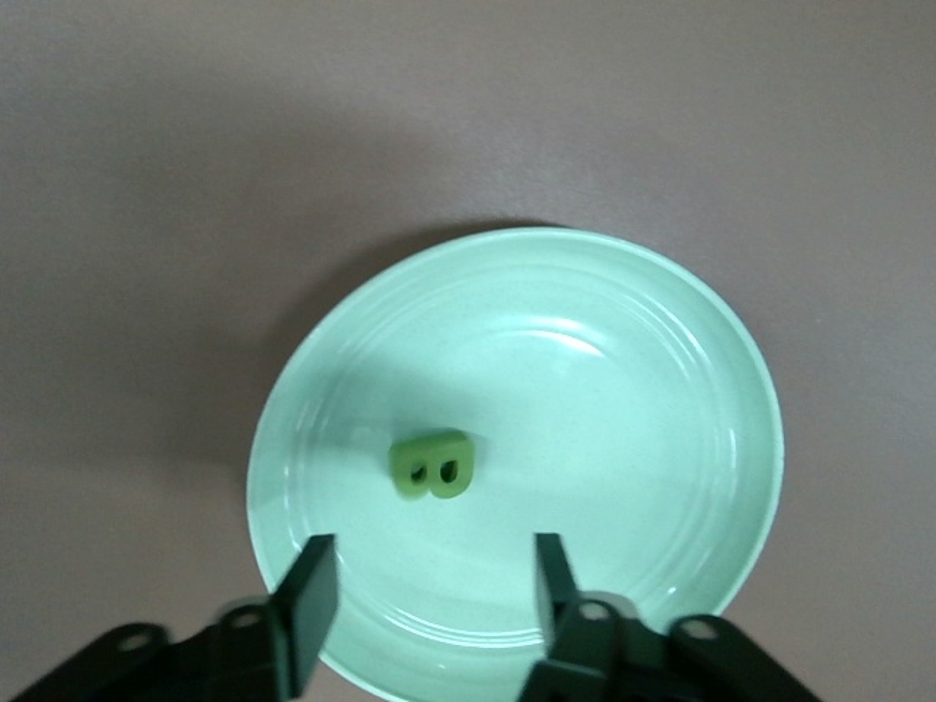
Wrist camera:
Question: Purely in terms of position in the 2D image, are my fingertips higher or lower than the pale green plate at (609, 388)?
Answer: The fingertips are lower in the 2D image.

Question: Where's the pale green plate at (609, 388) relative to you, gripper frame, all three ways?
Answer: Roughly 6.4 centimetres right, 4.0 centimetres up and 5.7 centimetres forward.

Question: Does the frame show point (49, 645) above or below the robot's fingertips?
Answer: Point (49, 645) appears below the robot's fingertips in the frame.

